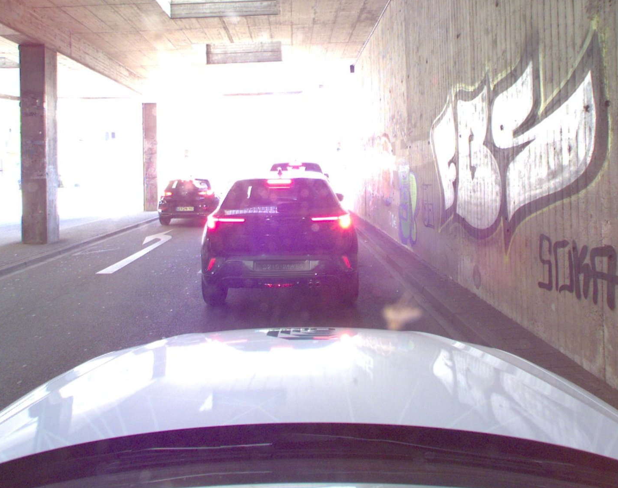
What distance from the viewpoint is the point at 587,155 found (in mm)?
2900

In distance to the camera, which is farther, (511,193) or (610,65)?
(511,193)

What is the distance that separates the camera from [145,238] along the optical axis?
969 cm

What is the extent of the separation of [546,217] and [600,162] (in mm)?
749

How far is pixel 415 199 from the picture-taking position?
7.05 meters

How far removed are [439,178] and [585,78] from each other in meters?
3.00

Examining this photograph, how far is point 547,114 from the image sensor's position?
3299mm

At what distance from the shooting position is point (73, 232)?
1011 cm

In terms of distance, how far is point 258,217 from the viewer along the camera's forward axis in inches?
172

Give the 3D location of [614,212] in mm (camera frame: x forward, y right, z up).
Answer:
(2747, 1955, 222)

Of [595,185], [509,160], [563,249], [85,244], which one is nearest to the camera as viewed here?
[595,185]

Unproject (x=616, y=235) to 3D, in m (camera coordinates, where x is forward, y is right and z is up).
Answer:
(2.75, 1.95, 0.08)

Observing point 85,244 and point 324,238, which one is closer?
point 324,238

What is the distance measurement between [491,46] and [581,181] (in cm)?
186

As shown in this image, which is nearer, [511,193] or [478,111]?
[511,193]

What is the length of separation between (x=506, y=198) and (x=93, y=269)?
5.96 meters

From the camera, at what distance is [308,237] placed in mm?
4462

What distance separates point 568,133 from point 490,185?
4.40 ft

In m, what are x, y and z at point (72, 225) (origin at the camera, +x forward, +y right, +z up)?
(12.31, -7.03, 0.61)

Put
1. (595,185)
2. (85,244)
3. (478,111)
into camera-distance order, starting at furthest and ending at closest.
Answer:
(85,244), (478,111), (595,185)

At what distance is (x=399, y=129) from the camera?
7803 mm

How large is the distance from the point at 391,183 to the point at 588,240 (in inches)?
230

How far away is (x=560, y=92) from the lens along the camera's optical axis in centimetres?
309
